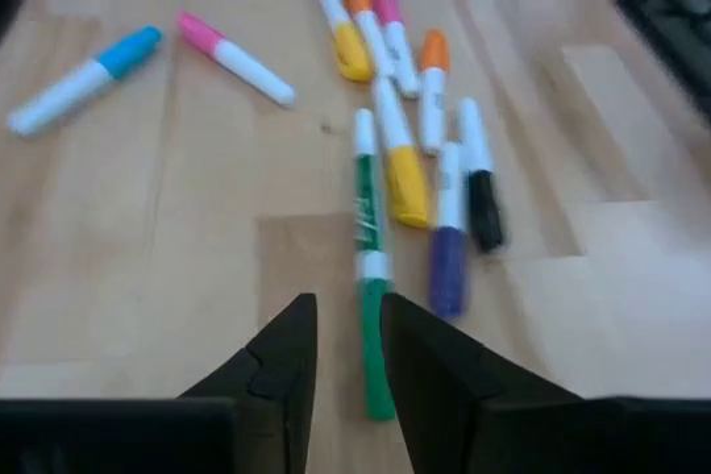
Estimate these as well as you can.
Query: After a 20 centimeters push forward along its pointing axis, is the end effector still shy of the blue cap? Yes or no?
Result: No
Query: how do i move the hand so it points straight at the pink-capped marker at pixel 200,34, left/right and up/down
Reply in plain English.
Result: Shift it 7.0 centimeters left and 8.1 centimeters up.
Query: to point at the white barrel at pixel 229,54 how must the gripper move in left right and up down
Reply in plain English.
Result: Move 5.3 centimeters left and 7.1 centimeters up.
